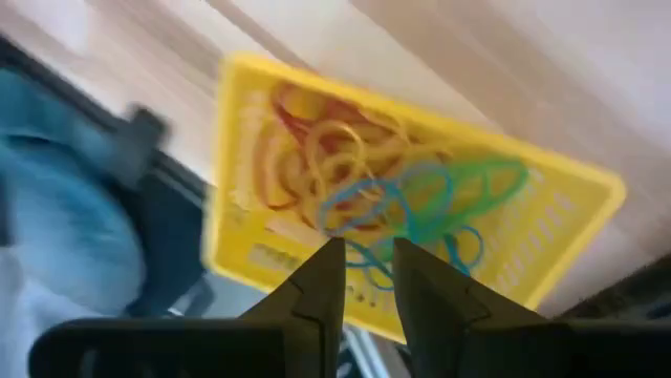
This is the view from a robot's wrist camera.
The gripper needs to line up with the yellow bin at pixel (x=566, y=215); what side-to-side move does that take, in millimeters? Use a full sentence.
Measured left/right from the fingertips, the yellow bin at pixel (x=566, y=215) sits 84 millimeters right.

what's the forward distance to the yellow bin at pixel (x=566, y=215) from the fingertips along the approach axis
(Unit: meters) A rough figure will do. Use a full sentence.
Moving straight along its axis, the tool tip reaches the level of the yellow bin at pixel (x=566, y=215) after 0.03 meters.

